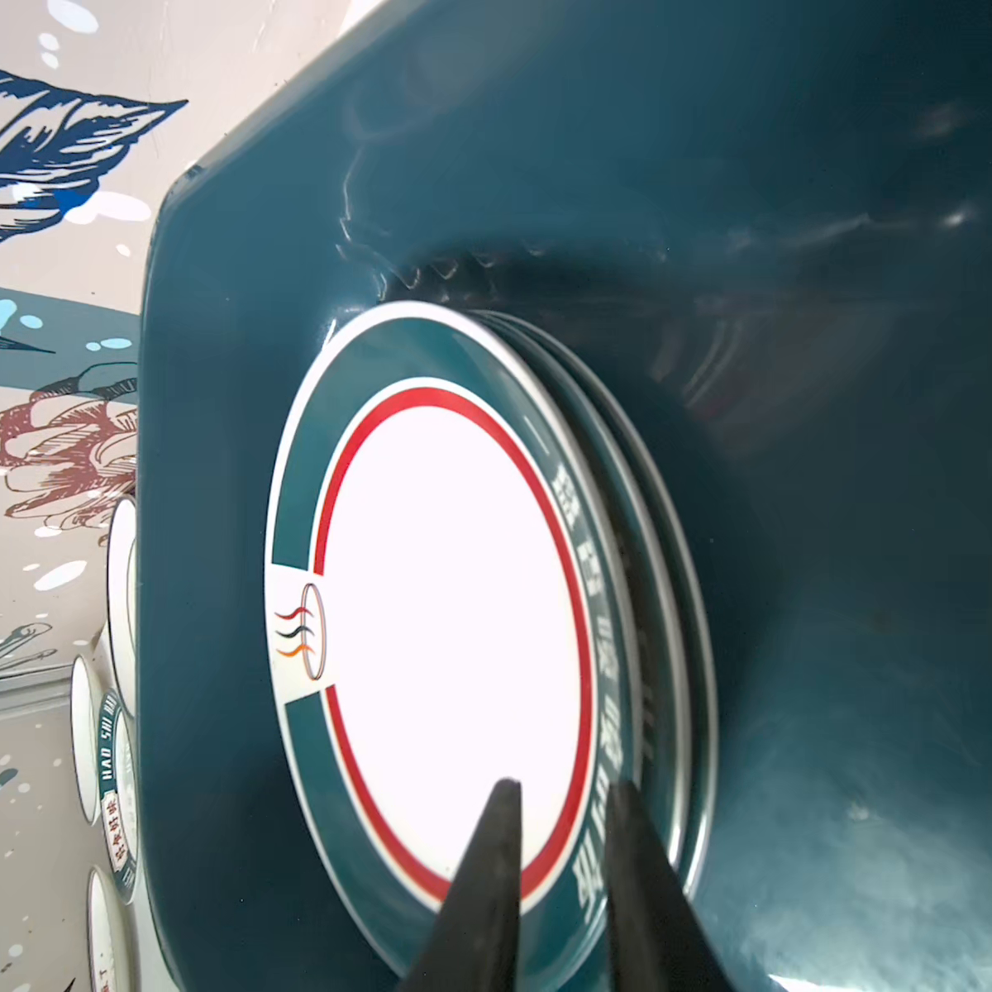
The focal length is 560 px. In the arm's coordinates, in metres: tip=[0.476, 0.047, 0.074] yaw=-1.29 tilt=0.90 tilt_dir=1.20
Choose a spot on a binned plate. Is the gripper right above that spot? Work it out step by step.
Binned plate: pixel (445, 617)
Spot straight below the gripper: (617, 772)
Error right in the picture ≈ -0.074 m
Error up in the picture ≈ 0.017 m
Picture right, in the arm's axes = (cos(yaw), sin(yaw)) = (cos(-1.29), sin(-1.29)) = (0.277, -0.961)
Picture up, in the arm's axes = (-sin(yaw), cos(yaw)) = (0.961, 0.277)
Move = error right * picture right + error up * picture up = -0.074 * (0.277, -0.961) + 0.017 * (0.961, 0.277) = (-0.004, 0.076) m
Goal = tip + move = (0.476, 0.047) + (-0.004, 0.076) = (0.472, 0.123) m
Distance to move = sqrt((-0.004)^2 + 0.076^2) = 0.076 m
Lined up (within 0.02 m)? 0.076 >= 0.02, so no
